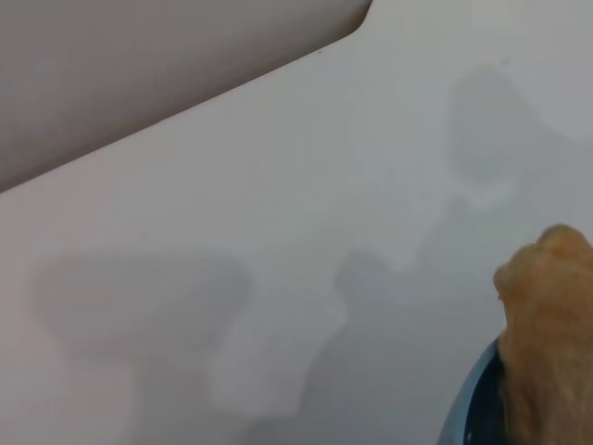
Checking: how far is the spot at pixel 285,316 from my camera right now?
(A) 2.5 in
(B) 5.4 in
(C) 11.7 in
C

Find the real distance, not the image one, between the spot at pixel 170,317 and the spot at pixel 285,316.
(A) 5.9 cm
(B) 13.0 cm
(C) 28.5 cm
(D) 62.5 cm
A

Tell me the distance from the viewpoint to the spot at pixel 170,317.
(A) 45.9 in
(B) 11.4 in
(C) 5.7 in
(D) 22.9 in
B

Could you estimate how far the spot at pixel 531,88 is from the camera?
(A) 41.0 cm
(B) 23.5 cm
A

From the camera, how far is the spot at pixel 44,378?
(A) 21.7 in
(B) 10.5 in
B

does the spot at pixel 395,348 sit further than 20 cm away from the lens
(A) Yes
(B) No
A

